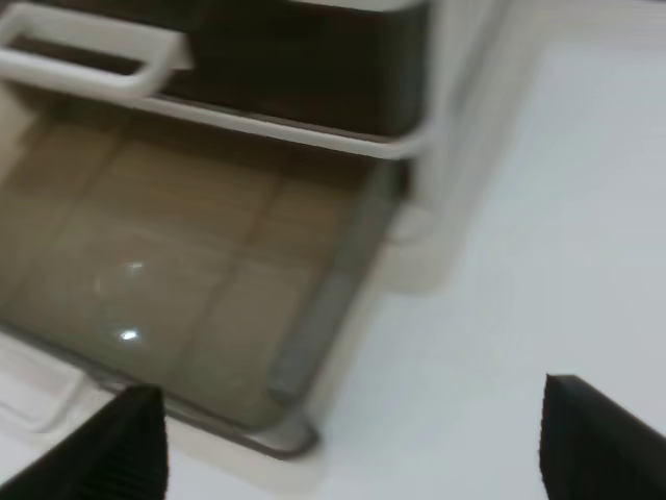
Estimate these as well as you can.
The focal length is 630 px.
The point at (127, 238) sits 410 millimeters from the camera.
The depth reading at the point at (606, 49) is 431 millimeters.
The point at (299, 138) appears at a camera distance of 320 millimeters.
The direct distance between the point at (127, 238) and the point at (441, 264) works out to 200 millimeters.
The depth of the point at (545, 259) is 368 millimeters.
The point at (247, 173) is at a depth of 416 millimeters.
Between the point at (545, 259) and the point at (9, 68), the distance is 335 millimeters.
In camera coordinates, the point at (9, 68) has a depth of 380 millimeters.
